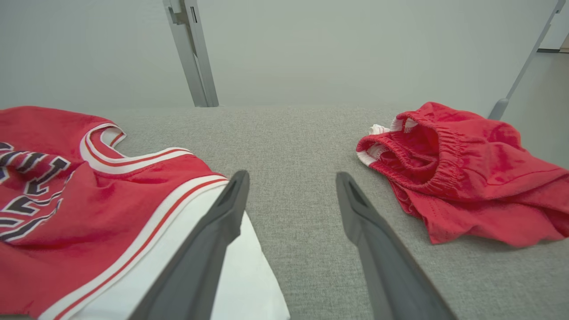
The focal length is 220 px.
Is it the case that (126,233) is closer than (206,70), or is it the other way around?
(126,233)

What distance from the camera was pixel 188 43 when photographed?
0.59 meters

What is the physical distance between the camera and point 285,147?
27.0 cm

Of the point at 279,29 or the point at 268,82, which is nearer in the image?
the point at 279,29

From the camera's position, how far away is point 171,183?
181 millimetres

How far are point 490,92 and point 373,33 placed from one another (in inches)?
18.62

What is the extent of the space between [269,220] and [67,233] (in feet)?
0.51

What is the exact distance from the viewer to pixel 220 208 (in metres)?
0.08

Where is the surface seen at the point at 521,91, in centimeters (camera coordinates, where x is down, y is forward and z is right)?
(-22.6, 68.9, 79.8)

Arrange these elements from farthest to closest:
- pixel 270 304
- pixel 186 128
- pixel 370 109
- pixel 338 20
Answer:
pixel 338 20 > pixel 370 109 > pixel 186 128 > pixel 270 304

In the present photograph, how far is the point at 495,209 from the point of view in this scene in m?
0.18

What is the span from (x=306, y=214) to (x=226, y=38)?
1.863 feet

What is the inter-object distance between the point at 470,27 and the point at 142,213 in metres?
0.86

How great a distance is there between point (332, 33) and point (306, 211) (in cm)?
55.8

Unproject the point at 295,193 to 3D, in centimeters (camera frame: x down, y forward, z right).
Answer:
(3.3, 21.1, 1.1)

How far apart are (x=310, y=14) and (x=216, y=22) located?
24.5cm

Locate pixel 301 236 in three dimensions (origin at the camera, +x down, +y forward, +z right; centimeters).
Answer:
(6.3, 17.7, 1.4)

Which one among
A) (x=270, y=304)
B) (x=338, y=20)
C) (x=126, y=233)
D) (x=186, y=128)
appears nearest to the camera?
(x=270, y=304)

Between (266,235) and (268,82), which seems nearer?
(266,235)

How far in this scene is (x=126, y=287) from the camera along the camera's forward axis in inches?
5.72

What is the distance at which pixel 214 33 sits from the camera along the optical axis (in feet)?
1.89

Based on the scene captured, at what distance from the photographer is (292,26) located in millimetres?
570

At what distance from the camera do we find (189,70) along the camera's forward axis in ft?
2.07
